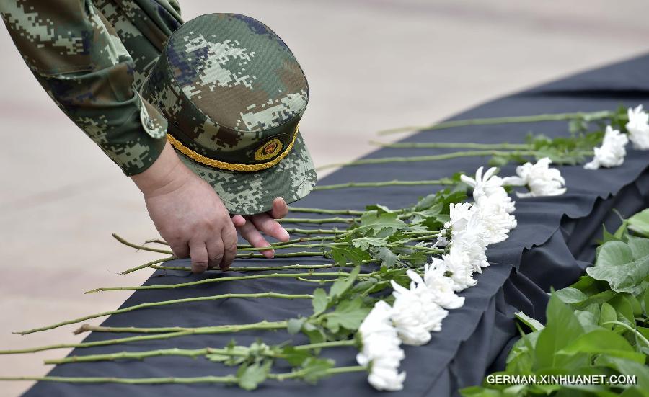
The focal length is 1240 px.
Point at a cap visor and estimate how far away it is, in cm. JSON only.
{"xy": [260, 181], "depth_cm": 158.1}
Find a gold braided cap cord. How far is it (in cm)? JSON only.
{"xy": [226, 164], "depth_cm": 154.4}
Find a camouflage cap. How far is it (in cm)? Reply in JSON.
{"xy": [234, 110], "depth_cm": 151.4}
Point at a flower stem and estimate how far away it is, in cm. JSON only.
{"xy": [187, 352], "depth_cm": 133.2}
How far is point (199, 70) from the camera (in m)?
1.514
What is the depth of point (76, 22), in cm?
139.1
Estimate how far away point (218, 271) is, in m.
1.561
